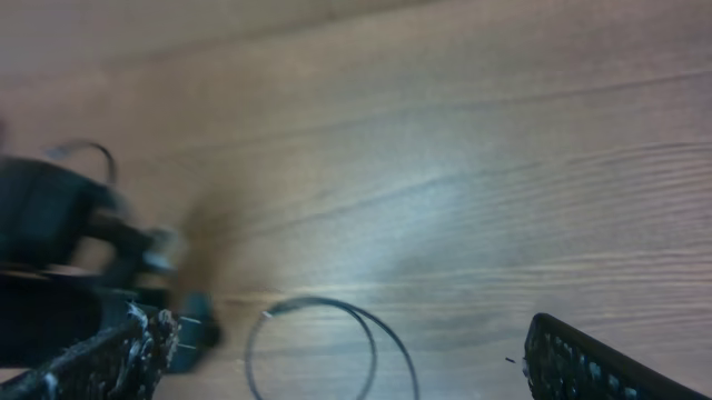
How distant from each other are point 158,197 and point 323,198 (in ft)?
0.788

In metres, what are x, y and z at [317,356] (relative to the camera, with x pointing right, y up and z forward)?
(-0.043, -0.194, 0.442)

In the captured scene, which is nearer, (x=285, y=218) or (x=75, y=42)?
(x=285, y=218)

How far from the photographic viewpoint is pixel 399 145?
1.562 feet

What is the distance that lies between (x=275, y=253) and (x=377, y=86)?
26.6cm

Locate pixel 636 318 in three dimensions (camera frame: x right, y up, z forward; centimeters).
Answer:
(31.9, -13.5, 40.1)

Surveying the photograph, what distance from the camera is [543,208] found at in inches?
17.17

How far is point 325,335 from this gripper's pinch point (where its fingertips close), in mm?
377

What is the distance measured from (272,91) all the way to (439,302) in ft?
1.199

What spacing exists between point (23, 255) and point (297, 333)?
301mm

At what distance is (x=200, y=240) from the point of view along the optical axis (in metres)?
0.491

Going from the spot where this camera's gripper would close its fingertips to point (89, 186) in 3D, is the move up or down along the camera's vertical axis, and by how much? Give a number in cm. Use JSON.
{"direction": "up", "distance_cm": 4.3}

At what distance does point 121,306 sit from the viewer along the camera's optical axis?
0.933ft

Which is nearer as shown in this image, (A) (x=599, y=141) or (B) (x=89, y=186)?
(B) (x=89, y=186)

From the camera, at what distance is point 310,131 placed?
1.632ft

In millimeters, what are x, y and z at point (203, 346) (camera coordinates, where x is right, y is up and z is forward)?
(-131, -130, 314)

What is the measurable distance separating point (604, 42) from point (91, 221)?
23.28 inches

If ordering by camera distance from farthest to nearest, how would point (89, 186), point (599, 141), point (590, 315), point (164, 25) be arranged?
point (164, 25) > point (599, 141) > point (590, 315) > point (89, 186)

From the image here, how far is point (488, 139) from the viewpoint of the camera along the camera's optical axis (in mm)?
461

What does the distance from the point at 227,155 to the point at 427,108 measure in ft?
0.932

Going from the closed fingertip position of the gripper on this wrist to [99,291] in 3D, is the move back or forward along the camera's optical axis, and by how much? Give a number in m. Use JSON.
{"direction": "forward", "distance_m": 0.181}

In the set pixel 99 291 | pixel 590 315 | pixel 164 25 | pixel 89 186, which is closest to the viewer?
pixel 89 186

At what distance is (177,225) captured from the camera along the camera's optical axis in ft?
1.641

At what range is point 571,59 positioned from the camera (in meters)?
0.464

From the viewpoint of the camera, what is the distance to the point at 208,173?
0.508 metres

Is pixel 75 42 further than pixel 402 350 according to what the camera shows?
Yes

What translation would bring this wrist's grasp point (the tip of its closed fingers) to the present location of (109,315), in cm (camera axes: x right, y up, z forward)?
(-18.4, -5.4, 17.6)
